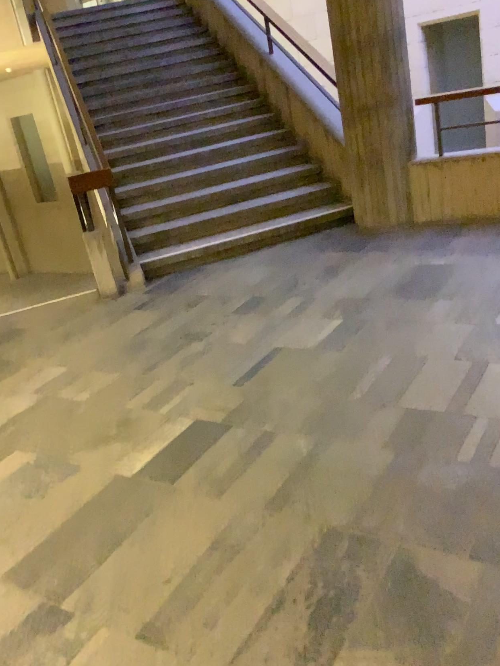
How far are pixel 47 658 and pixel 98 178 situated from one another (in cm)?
378

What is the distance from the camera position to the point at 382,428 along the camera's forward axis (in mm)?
2526

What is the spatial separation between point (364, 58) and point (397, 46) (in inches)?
10.2

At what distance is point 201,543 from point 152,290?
292cm

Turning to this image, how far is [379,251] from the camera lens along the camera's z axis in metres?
4.65

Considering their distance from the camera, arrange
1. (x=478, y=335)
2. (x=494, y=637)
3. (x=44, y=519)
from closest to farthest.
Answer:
(x=494, y=637)
(x=44, y=519)
(x=478, y=335)

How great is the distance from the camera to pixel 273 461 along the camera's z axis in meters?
2.45

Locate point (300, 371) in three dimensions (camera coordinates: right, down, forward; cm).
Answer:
(25, 19, 311)

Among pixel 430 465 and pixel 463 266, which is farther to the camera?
pixel 463 266

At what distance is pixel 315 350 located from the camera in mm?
3303

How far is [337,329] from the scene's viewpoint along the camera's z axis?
3.51 metres

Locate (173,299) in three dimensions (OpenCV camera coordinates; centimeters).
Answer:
(-54, -24, 449)

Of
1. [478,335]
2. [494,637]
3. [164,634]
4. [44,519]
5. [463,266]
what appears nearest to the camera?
[494,637]

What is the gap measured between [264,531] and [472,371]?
1247 millimetres

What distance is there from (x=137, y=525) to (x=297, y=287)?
2346 mm

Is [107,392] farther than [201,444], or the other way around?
[107,392]

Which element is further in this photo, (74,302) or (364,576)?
(74,302)

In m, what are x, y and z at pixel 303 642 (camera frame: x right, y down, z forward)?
(0.14, 0.80, 1.66)

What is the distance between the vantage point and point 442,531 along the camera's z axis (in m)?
1.94

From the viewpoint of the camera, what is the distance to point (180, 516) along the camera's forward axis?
2244 millimetres

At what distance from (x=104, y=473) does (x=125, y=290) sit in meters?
2.49

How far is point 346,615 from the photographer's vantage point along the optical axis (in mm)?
1722

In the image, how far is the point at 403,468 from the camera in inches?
89.3
